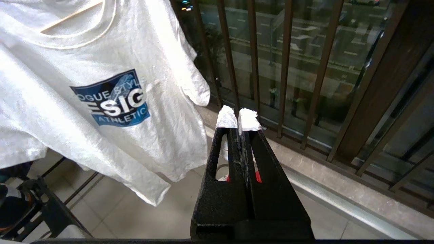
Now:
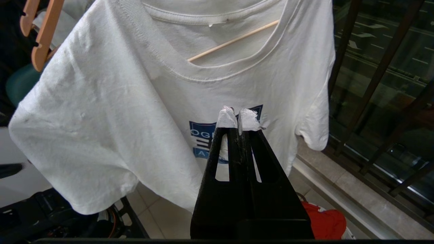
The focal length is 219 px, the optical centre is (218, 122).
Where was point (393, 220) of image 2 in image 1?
[306, 168]
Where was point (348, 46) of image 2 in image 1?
[231, 30]
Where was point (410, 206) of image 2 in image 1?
[315, 153]
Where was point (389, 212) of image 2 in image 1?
[303, 163]
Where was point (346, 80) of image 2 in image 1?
[240, 59]
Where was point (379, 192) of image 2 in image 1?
[294, 149]
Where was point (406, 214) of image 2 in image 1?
[315, 161]
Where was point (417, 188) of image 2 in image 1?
[316, 137]
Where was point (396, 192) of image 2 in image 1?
[304, 145]
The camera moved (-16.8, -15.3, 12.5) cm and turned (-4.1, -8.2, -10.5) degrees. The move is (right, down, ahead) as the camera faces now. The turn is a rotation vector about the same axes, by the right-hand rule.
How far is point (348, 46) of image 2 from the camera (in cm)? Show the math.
Match in image 1: (231, 30)
Lens distortion: small
Without the rotation = (231, 30) rotated by (4.1, 8.2, 10.5) degrees = (283, 16)
Disparity in x = 283 - 348 = -65 px
Pixels from centre = 283 - 218 = 65 px
Depth = (focal length · move right - pixels from centre · move ahead) / disparity = (219 · (-16.8) - 65 · 12.5) / (-65) = (-3679.2 - 812.5) / (-65) = -4491.7 / (-65) = 69.1 cm
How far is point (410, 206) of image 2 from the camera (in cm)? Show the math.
Match in image 1: (315, 153)
Lens distortion: small
Without the rotation = (315, 153) rotated by (4.1, 8.2, 10.5) degrees = (347, 160)
Disparity in x = 347 - 410 = -63 px
Pixels from centre = 347 - 218 = 129 px
Depth = (focal length · move right - pixels from centre · move ahead) / disparity = (219 · (-16.8) - 129 · 12.5) / (-63) = (-3679.2 - 1612.5) / (-63) = -5291.7 / (-63) = 84.0 cm
